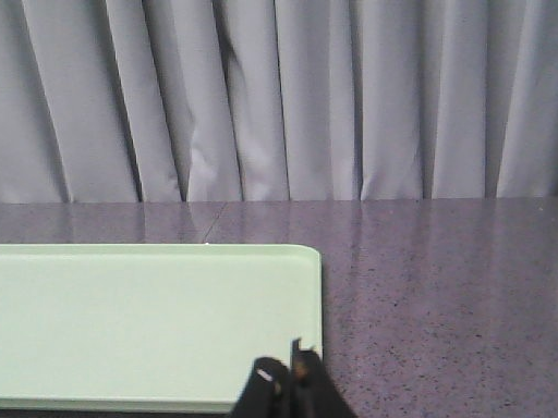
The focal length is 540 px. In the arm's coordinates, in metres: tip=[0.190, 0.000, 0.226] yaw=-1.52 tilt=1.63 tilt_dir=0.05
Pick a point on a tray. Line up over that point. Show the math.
Tray: pixel (52, 327)
Where the gripper would land: below the image
Offset right in the image ≈ -0.178 m
Offset up in the image ≈ 0.259 m
Image right, in the arm's axes = (cos(yaw), sin(yaw)) = (cos(-1.52), sin(-1.52)) = (0.051, -0.999)
Image up, in the arm's axes = (-sin(yaw), cos(yaw)) = (0.999, 0.051)
Move = offset right * image right + offset up * image up = -0.178 * (0.051, -0.999) + 0.259 * (0.999, 0.051) = (0.250, 0.191) m
New position = tip + move = (0.190, 0.000) + (0.250, 0.191) = (0.440, 0.191) m
Length of the move = sqrt(0.250^2 + 0.191^2) = 0.315 m
Lined up before moving (within 0.02 m)? 0.315 >= 0.02, so no
